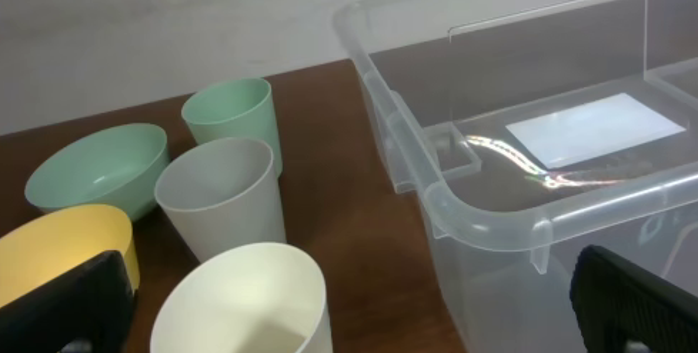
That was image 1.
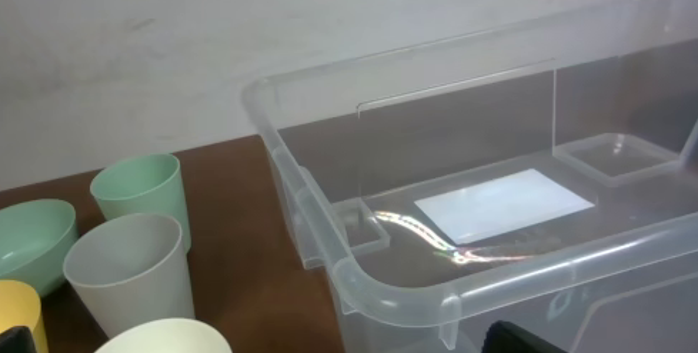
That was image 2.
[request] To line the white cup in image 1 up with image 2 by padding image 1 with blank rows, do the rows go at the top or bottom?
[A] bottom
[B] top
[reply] B
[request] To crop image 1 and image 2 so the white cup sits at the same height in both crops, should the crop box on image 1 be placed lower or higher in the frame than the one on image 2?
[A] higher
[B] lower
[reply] A
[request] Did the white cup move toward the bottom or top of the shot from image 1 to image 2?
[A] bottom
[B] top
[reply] A
